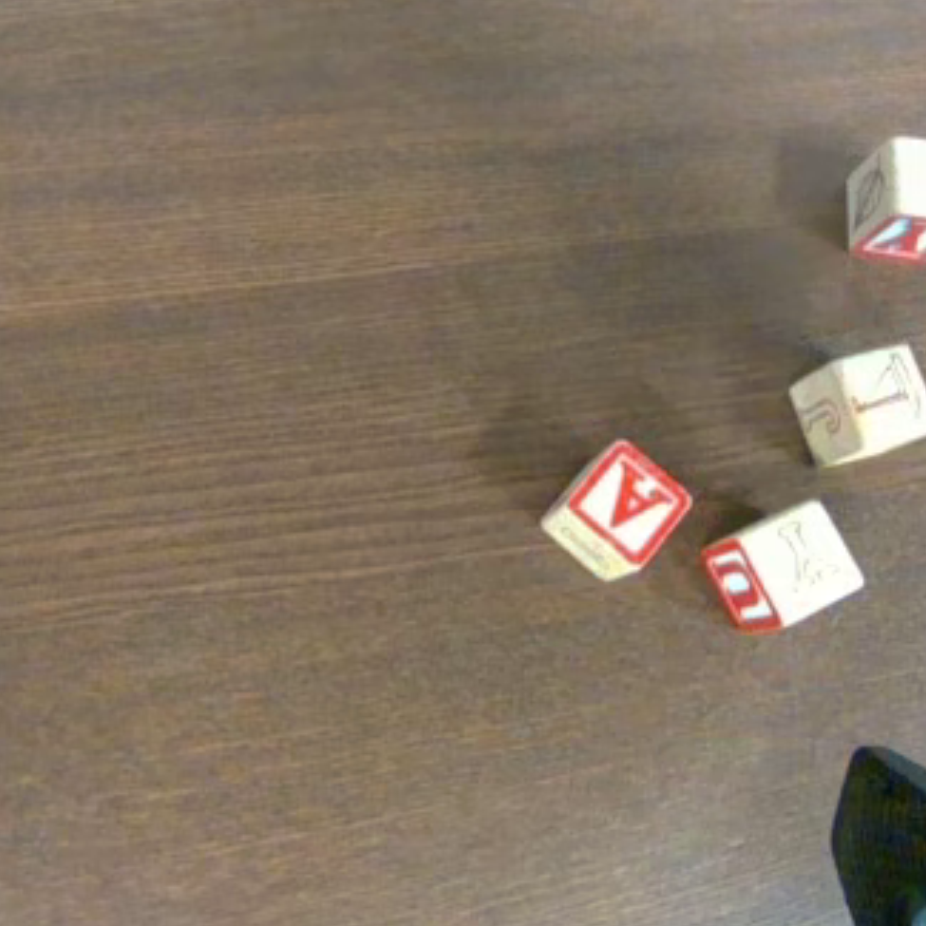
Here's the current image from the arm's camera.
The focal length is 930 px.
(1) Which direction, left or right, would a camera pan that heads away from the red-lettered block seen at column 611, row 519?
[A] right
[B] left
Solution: B
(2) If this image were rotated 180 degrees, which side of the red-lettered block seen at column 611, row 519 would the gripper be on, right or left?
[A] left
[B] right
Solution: B
